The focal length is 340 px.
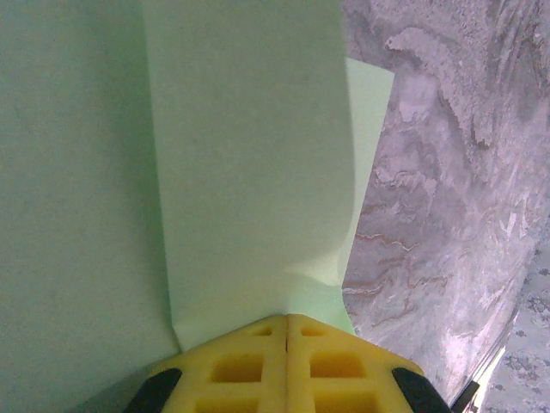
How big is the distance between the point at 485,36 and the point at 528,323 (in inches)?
23.45

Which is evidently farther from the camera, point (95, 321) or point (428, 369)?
point (428, 369)

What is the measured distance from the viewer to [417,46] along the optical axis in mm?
99

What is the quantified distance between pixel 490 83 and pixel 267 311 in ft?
0.465

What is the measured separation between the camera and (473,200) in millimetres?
185

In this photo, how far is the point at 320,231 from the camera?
0.091 metres

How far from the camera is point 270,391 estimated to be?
57mm

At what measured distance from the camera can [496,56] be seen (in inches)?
5.67

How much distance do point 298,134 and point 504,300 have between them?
0.437 metres

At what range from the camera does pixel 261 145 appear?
6.8cm

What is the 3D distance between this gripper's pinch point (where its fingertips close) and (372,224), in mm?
46

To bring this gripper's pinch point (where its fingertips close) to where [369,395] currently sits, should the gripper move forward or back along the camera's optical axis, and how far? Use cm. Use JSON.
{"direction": "back", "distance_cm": 3.5}

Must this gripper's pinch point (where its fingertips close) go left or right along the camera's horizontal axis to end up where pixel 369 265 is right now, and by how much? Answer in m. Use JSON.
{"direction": "right", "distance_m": 0.031}

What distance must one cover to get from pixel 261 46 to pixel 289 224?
0.039 metres

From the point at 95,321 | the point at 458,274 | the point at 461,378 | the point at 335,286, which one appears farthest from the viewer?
the point at 461,378

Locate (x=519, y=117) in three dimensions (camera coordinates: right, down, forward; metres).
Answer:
(0.144, -0.054, 0.200)

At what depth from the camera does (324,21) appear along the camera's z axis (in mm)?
71

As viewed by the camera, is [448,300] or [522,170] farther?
[522,170]

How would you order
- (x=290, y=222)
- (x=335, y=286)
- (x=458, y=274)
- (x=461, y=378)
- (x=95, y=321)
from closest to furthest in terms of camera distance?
1. (x=95, y=321)
2. (x=290, y=222)
3. (x=335, y=286)
4. (x=458, y=274)
5. (x=461, y=378)

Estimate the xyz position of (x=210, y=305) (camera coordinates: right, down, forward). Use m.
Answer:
(-0.015, 0.021, 0.072)

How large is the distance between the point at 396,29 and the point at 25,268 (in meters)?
0.097

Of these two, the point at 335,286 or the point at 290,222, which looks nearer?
the point at 290,222

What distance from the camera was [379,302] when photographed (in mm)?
136

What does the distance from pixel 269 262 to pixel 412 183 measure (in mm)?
71

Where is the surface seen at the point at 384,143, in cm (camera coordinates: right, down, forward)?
(3.2, -1.9, 10.2)

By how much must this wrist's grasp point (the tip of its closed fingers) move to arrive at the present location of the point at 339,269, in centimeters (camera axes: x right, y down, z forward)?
(1.7, -1.6, 1.2)

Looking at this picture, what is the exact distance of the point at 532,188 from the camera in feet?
0.990
